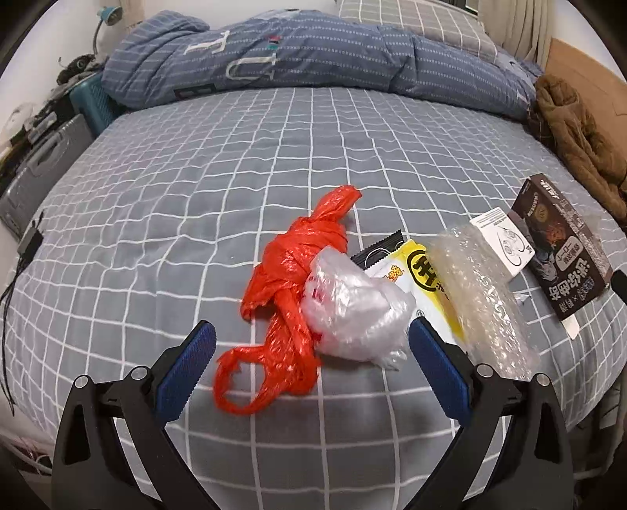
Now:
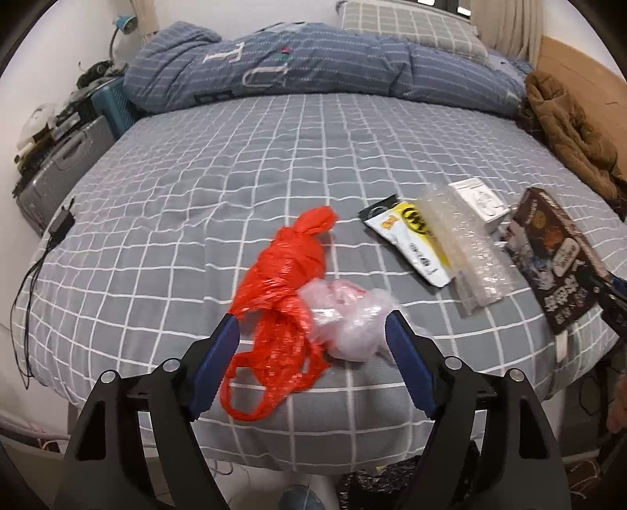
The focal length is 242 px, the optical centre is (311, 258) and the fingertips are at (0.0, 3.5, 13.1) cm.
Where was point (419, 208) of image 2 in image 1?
[429, 252]
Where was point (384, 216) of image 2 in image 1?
[384, 265]
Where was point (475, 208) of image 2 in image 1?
[500, 255]
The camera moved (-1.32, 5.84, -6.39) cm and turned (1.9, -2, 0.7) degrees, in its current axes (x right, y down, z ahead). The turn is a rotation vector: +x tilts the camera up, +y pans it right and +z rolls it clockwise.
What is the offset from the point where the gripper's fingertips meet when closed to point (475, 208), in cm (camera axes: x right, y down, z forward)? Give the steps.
Same point in image 1: (500, 255)
Lens distortion: too large to triangulate
Depth ≈ 22.8 cm
Right of the camera ≈ 18.9 cm
Down from the camera ≈ -5.8 cm
From the fingertips = (right, down, depth) − fingertips = (18.9, -5.8, 22.8) − (0.0, 3.5, 13.1) = (18.9, -9.3, 9.7) cm
Would the fingertips close on that exact spot? no
